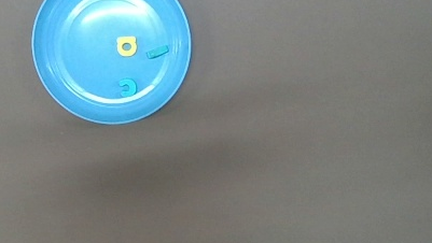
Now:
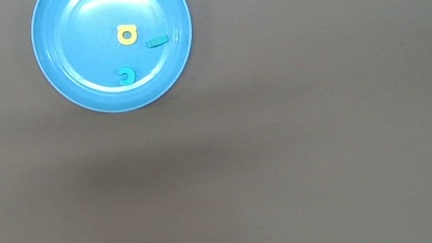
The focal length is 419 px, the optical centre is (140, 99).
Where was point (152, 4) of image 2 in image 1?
[151, 15]
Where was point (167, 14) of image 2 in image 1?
[166, 24]
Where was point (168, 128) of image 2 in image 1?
[171, 138]
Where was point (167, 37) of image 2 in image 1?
[167, 47]
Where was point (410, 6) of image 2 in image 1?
[414, 8]
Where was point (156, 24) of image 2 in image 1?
[156, 34]
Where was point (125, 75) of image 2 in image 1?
[126, 87]
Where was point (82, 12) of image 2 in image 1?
[82, 25]
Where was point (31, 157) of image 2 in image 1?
[36, 170]
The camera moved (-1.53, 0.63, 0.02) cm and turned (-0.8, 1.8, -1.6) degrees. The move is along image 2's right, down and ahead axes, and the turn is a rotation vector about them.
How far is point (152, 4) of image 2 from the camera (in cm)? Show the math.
In image 1: (151, 15)
Lens distortion: small
With the camera's turn undone = (151, 15) rotated by (0.8, -1.8, 1.6) degrees = (140, 9)
Parallax in x = 140 - 152 = -12 px
Pixels from centre = 140 - 140 = 0 px
Depth = (focal length * move right - pixels from centre * move ahead) / parallax = (419 * (-1.53) - 0 * 0.02) / (-12) = (-641.07 - 0) / (-12) = -641.07 / (-12) = 53.4 cm
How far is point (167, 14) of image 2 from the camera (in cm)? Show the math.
In image 1: (166, 24)
Lens distortion: small
With the camera's turn undone = (166, 24) rotated by (0.8, -1.8, 1.6) degrees = (155, 19)
Parallax in x = 155 - 167 = -12 px
Pixels from centre = 155 - 140 = 15 px
Depth = (focal length * move right - pixels from centre * move ahead) / parallax = (419 * (-1.53) - 15 * 0.02) / (-12) = (-641.07 - 0.3) / (-12) = -641.37 / (-12) = 53.4 cm
